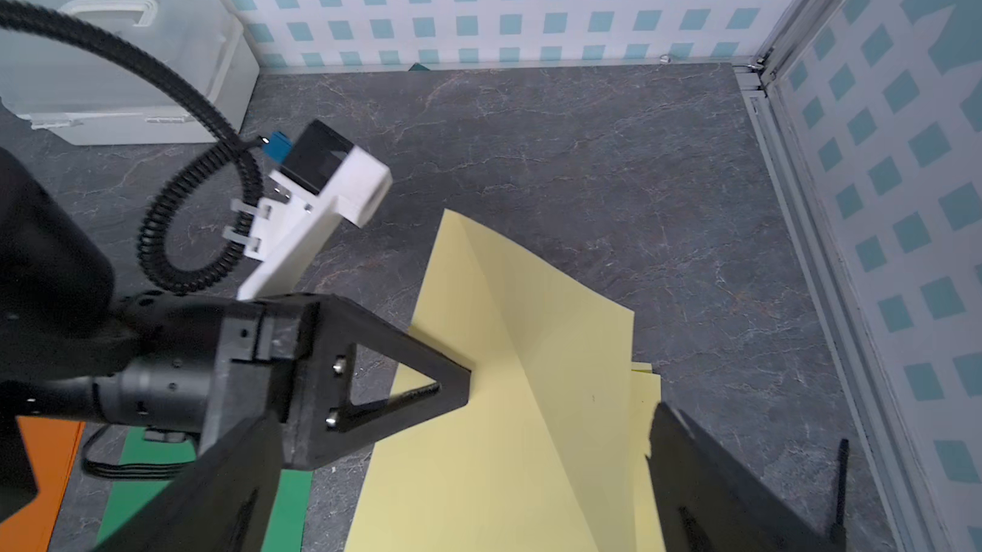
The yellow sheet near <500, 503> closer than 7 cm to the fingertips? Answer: no
